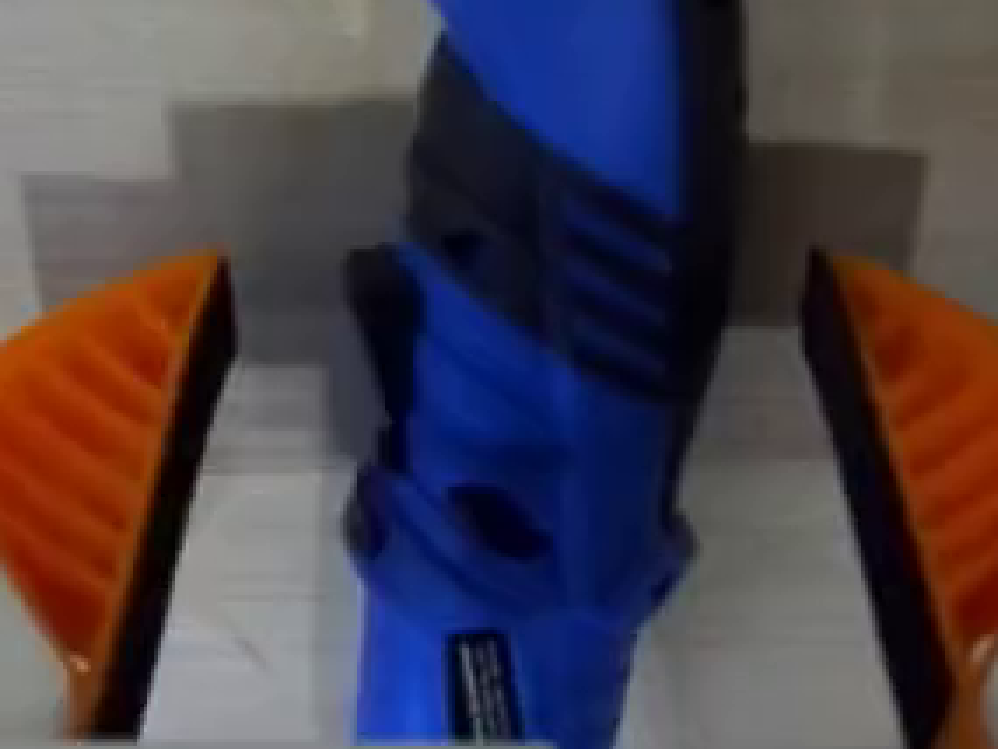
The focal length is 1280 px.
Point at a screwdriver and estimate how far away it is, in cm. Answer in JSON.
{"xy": [551, 320], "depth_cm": 17.3}
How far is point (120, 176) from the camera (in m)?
0.201
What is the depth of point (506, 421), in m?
0.179
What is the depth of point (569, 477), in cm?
18.1
